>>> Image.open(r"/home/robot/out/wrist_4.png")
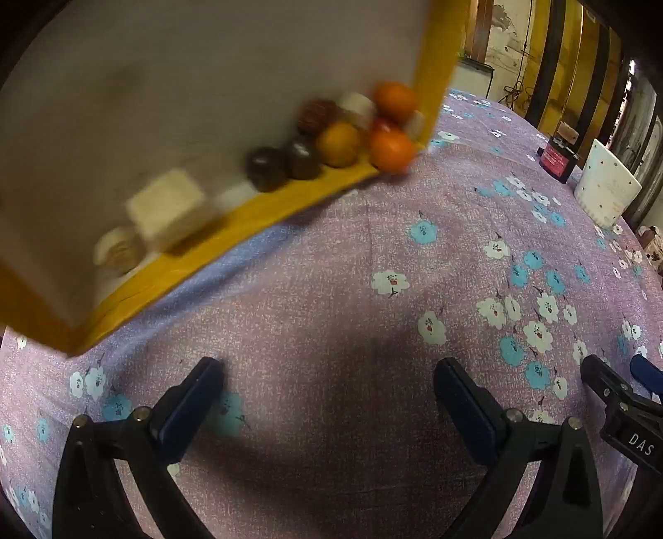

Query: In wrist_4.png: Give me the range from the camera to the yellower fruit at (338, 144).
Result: 143 mm
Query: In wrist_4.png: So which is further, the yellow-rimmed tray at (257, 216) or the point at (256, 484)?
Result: the yellow-rimmed tray at (257, 216)
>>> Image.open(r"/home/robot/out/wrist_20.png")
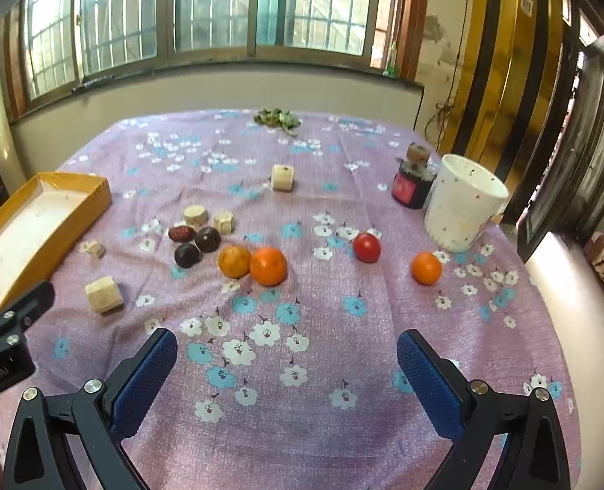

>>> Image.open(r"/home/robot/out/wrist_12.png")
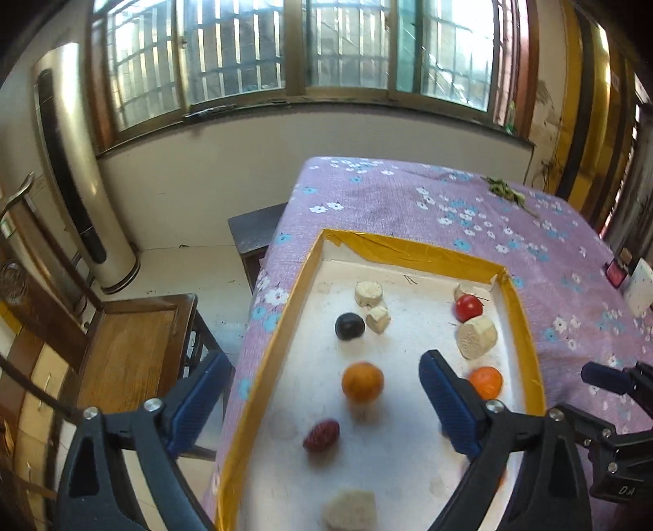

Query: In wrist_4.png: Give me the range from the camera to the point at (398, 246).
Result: 149 mm
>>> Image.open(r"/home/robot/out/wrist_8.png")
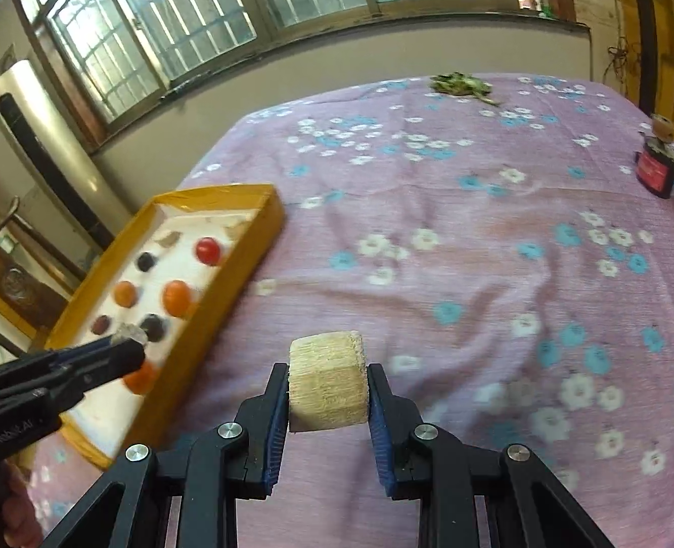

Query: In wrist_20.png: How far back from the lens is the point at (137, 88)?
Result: 1009 mm
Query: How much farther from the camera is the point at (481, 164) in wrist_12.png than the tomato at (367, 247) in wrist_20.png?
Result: 807 mm
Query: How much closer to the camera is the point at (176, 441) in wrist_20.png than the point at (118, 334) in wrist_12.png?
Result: 388 mm
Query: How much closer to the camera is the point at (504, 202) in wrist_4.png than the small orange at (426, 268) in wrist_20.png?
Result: 67 mm
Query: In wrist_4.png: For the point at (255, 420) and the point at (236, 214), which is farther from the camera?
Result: the point at (236, 214)
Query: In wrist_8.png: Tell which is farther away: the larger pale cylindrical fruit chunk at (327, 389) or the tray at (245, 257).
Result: the tray
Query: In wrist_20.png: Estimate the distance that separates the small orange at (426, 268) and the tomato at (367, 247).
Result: 67 mm
